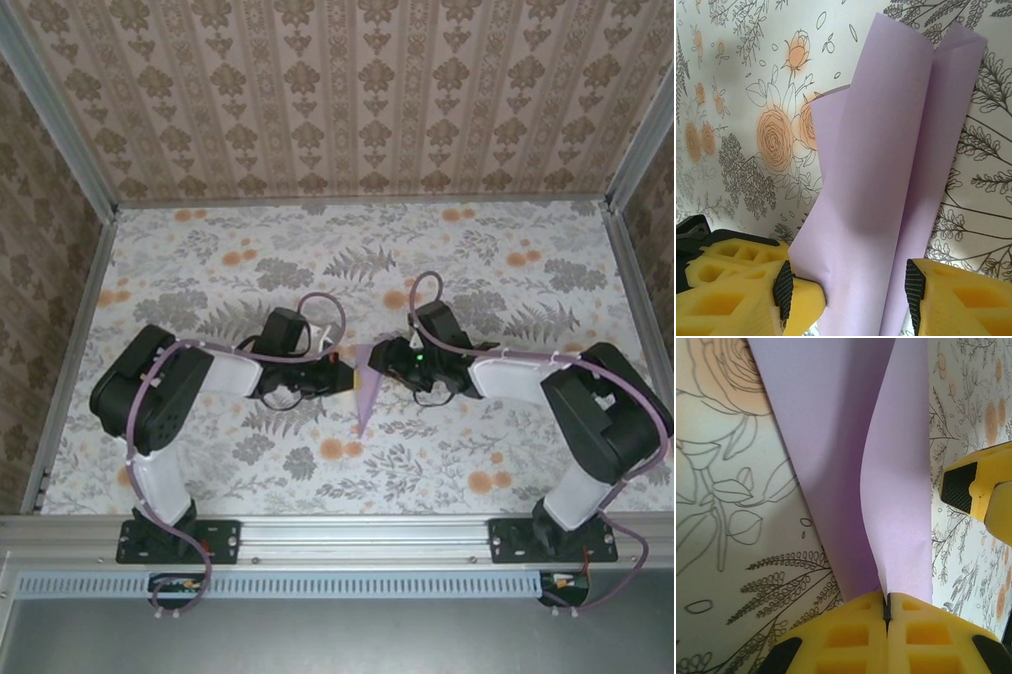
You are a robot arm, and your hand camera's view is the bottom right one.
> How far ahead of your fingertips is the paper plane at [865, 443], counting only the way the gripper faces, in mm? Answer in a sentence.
Depth-wise, along the approach, the paper plane at [865, 443] lies in front of the fingers by 17 mm.
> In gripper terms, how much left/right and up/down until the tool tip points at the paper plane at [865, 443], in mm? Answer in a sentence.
You point straight at the paper plane at [865, 443] after moving 7 mm left and 52 mm up.
